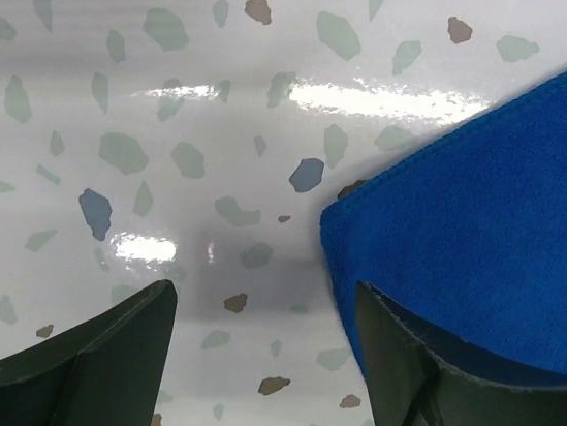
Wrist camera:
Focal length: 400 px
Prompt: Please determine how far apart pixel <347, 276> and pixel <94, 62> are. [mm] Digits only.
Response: 133

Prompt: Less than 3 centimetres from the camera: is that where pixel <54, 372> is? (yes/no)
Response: no

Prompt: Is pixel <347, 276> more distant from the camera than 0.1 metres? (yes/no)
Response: yes

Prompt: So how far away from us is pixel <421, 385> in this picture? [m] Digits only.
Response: 0.080

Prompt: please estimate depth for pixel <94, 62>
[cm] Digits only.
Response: 15.6

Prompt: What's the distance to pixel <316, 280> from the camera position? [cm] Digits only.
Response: 17.7

